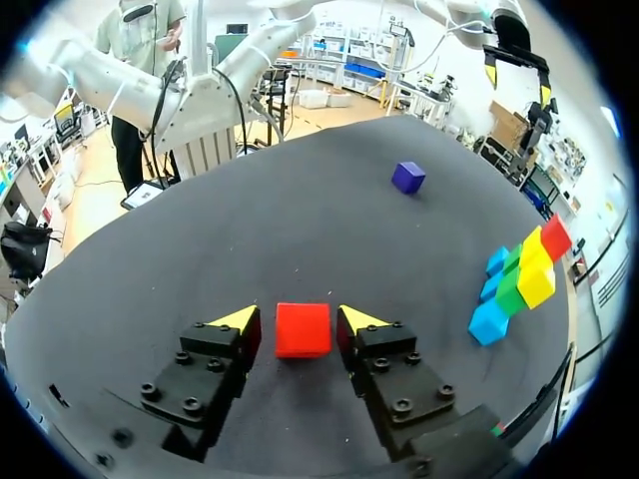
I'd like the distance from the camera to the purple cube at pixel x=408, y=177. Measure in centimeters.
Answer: 23.7 cm
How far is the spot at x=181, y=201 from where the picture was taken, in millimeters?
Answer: 203 mm
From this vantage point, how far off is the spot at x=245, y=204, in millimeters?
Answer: 207 mm
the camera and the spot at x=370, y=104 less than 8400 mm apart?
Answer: Yes
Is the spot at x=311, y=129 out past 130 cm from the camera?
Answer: Yes
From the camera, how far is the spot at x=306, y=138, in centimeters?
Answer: 31.6 cm
